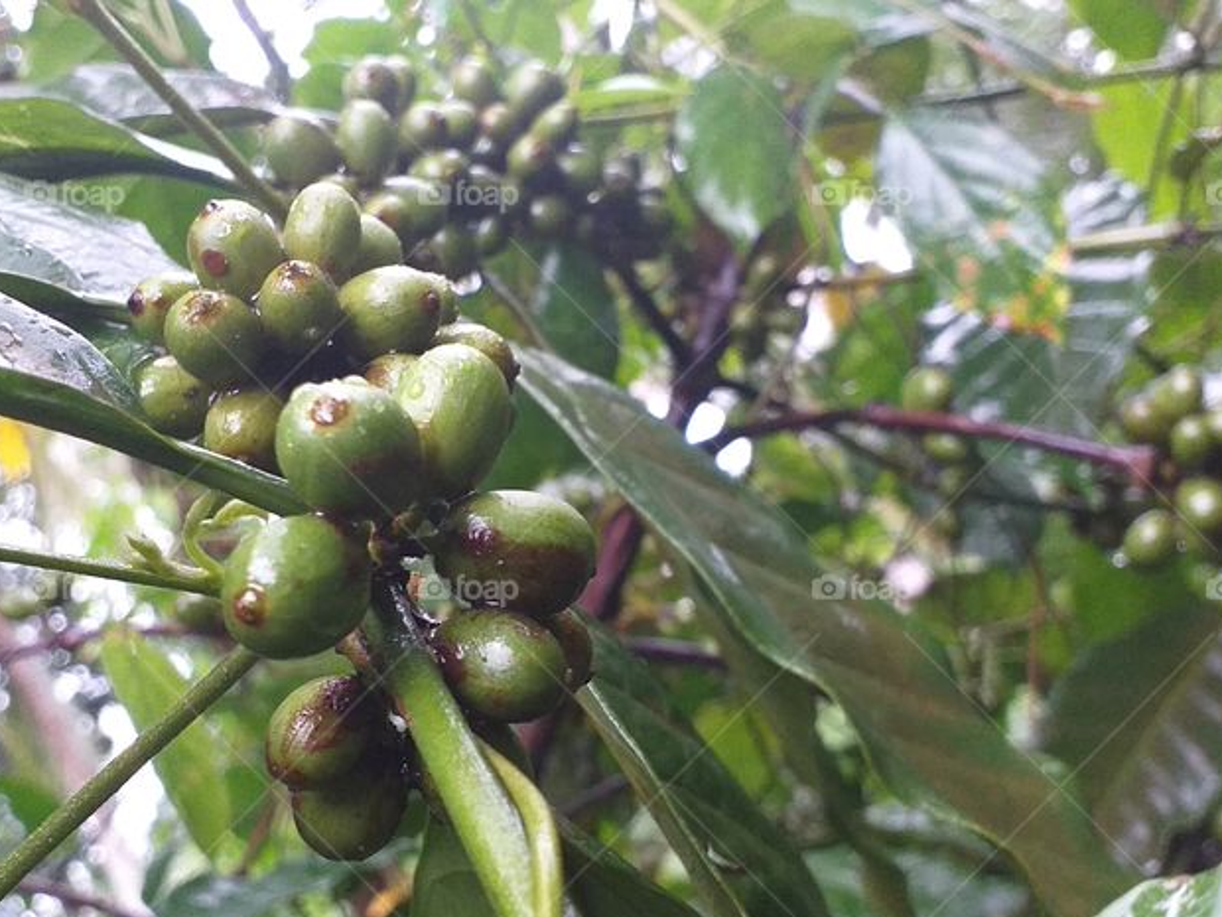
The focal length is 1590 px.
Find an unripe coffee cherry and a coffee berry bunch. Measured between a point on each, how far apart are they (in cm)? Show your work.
Unripe coffee cherry: pixel (519, 551), depth ≈ 14.6 cm
Coffee berry bunch: pixel (365, 484), depth ≈ 14.0 cm
Offset across the image ≈ 1.5 cm
Depth offset = 14.6 − 14.0 = 0.6 cm
Total distance = √(offset across the image² + depth offset²) = √(1.5² + 0.6²) = 1.6 cm
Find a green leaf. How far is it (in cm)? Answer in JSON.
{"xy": [830, 643], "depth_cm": 21.5}
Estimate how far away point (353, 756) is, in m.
0.15
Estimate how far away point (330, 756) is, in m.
0.15
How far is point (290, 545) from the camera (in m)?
0.14
